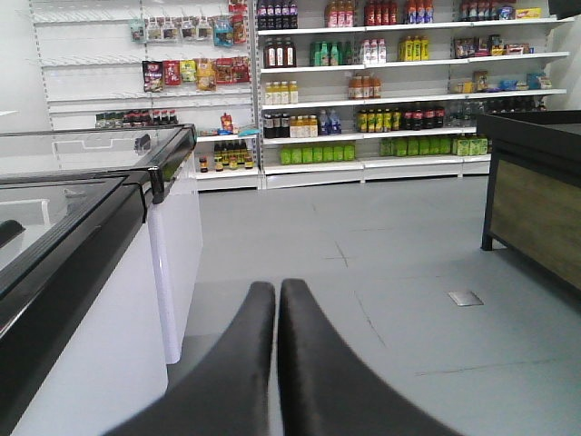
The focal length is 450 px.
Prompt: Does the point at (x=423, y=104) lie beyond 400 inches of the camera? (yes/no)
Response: no

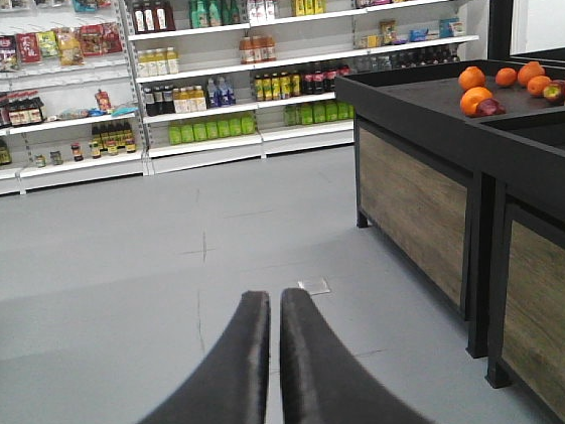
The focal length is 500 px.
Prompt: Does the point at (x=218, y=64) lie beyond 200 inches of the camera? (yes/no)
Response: no

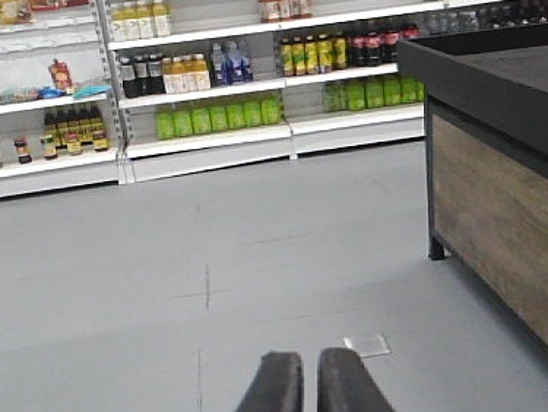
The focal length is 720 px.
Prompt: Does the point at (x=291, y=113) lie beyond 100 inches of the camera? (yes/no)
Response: yes

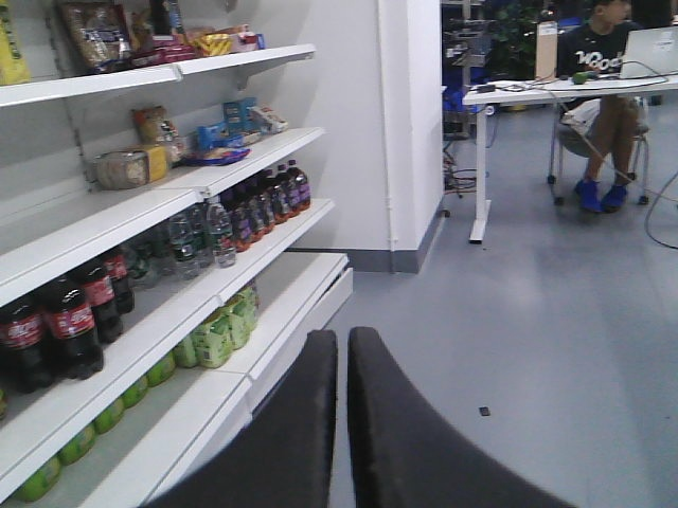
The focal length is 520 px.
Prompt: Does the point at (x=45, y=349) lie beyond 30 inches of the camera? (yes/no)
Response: yes

